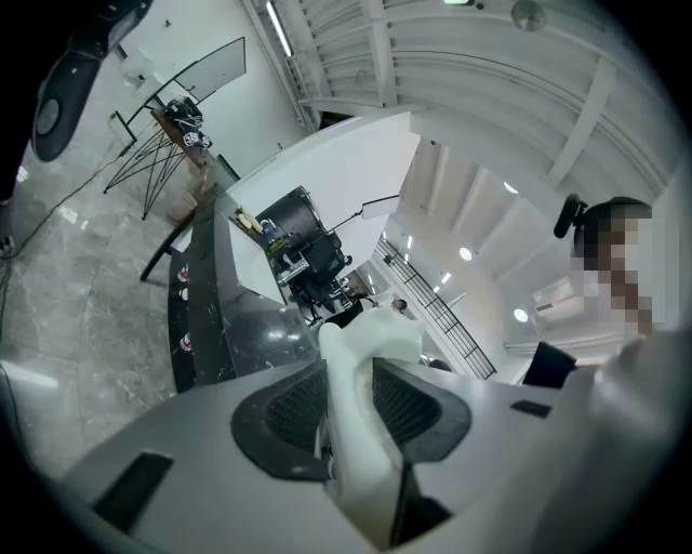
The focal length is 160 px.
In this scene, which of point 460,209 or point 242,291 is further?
point 460,209

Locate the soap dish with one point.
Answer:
[362, 400]

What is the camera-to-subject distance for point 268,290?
0.671 m

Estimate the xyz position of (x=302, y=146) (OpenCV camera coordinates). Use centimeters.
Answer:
(-42.2, -120.6, 122.6)

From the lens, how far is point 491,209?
4.067 m

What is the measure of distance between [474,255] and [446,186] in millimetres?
2788

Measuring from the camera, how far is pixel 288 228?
1851 millimetres

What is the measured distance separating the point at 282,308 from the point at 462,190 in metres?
6.653

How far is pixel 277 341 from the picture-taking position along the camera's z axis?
0.479 m

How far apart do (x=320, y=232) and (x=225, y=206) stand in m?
1.550

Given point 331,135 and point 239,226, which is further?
point 331,135

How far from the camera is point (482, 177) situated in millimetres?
3684

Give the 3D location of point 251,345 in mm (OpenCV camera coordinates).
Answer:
(-245, 171, 360)

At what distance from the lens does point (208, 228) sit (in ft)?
1.518

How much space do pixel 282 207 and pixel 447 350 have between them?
605.6 centimetres

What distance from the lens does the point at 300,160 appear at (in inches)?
49.07

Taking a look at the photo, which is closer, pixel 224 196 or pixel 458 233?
pixel 224 196

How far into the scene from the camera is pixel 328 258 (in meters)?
2.506
